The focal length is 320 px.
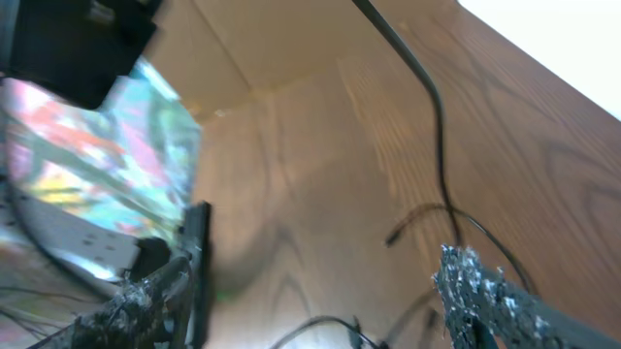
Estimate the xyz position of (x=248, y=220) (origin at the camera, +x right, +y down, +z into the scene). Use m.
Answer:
(-0.122, 0.099, 0.655)

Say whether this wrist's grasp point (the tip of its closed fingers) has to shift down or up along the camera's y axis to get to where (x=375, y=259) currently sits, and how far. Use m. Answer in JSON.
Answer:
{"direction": "down", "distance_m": 0.101}

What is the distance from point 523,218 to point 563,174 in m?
0.09

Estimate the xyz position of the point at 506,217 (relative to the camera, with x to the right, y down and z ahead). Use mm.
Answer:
(288, 65, 454)

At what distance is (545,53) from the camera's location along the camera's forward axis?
567 mm

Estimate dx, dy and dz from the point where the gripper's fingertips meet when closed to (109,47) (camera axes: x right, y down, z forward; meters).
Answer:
(-0.068, -0.078, 0.013)

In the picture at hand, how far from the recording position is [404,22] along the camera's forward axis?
0.85 metres

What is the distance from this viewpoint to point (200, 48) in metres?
0.83

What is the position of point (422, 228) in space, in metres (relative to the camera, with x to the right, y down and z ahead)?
(0.181, 0.087, 0.494)

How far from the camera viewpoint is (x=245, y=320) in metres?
0.52

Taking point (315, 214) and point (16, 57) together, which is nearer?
point (16, 57)

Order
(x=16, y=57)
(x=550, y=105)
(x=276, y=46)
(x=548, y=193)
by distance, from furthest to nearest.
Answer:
(x=276, y=46), (x=550, y=105), (x=548, y=193), (x=16, y=57)

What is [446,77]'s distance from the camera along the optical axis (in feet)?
2.21

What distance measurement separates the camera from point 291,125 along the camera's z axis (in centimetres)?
79.2

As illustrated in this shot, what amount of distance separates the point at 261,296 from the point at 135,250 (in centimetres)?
21.4

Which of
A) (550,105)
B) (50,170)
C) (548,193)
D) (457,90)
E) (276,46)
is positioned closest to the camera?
(548,193)

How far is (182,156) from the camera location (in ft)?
3.60

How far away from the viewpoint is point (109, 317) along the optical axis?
0.208 ft

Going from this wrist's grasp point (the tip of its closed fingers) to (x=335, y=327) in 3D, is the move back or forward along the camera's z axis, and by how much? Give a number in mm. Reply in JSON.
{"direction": "forward", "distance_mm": 364}

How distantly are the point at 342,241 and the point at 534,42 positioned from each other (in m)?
0.52

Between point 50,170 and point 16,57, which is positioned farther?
point 50,170

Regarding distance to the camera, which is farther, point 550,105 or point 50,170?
point 50,170

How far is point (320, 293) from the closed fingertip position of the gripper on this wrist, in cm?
43.4

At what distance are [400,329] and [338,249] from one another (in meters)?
0.15

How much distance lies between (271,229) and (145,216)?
0.90 metres

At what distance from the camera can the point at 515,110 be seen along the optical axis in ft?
1.82

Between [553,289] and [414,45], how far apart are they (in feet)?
2.02
